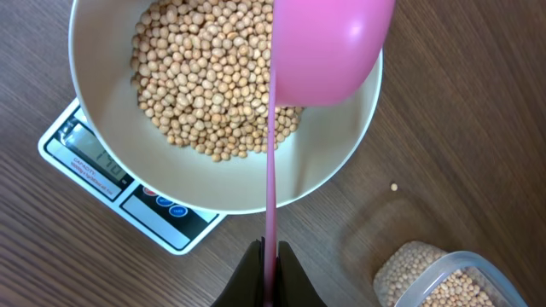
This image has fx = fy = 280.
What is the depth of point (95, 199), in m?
0.24
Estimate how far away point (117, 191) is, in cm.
23.0
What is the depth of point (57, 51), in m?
0.22
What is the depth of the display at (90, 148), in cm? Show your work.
Physical size ≈ 5.2 cm
Edges: (70, 132), (123, 175)
Size in the image = √((123 - 70)² + (175 - 132)²) = 68 px
Depth = focal length · physical size / size in the image = 280 · 5.2 / 68 = 21.4 cm
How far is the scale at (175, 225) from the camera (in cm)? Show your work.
Physical size ≈ 15.2 cm
Edges: (53, 123), (201, 239)
Size in the image = √((201 - 53)² + (239 - 123)²) = 188 px
Depth = focal length · physical size / size in the image = 280 · 15.2 / 188 = 22.6 cm
